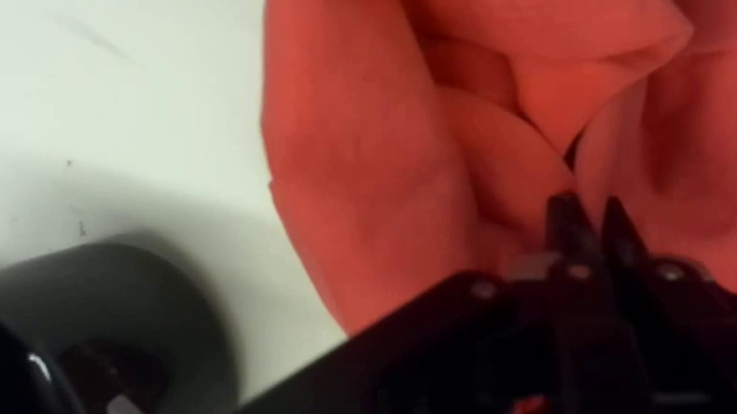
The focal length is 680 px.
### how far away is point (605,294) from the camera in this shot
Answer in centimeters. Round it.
12

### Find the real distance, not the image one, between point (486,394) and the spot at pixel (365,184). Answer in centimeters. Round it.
6

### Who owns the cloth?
Can't tell from the photo.

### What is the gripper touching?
Red-orange fabric.

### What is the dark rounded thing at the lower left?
It's a smooth, dark grey object with a rounded edge, but I can't tell exactly what it is.

